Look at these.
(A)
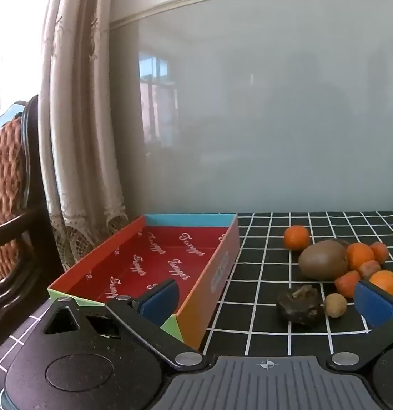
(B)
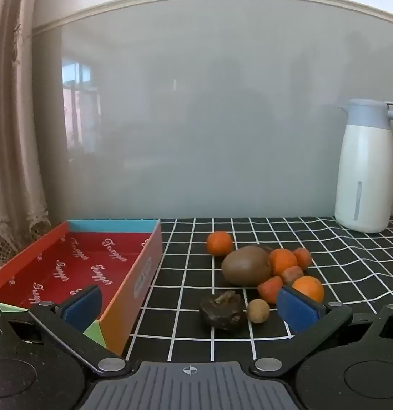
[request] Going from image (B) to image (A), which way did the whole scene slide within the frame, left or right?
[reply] right
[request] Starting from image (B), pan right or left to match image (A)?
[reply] left
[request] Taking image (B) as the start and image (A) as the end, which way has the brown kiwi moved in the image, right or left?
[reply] right
